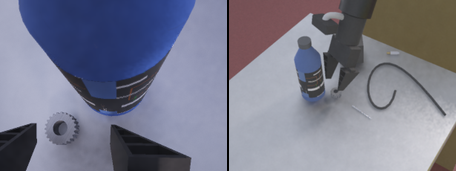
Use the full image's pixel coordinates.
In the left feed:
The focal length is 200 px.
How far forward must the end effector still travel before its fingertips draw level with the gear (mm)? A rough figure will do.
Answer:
19 millimetres
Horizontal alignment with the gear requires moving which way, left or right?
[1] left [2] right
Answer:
[1] left
